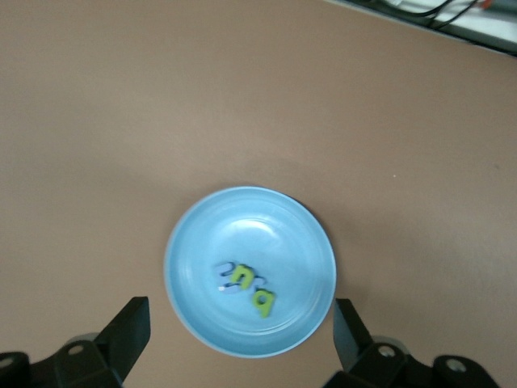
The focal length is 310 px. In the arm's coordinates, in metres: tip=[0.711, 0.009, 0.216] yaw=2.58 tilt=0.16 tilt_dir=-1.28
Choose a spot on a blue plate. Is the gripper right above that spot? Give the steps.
Blue plate: pixel (250, 264)
Going straight down, the gripper lands at: (274, 252)
Error right in the image ~ -0.030 m
Error up in the image ~ -0.016 m
Image right, in the arm's axes = (cos(yaw), sin(yaw)) = (cos(2.58), sin(2.58)) = (-0.846, 0.533)
Image up, in the arm's axes = (-sin(yaw), cos(yaw)) = (-0.533, -0.846)
Move = error right * image right + error up * image up = -0.030 * (-0.846, 0.533) + (-0.016) * (-0.533, -0.846) = (0.034, -0.002) m
Target = tip + move = (0.711, 0.009) + (0.034, -0.002) = (0.745, 0.007) m
Length of the move = sqrt(0.034**2 + (-0.002)**2) = 0.034 m
Lined up (within 0.02 m)? 0.034 >= 0.02, so no
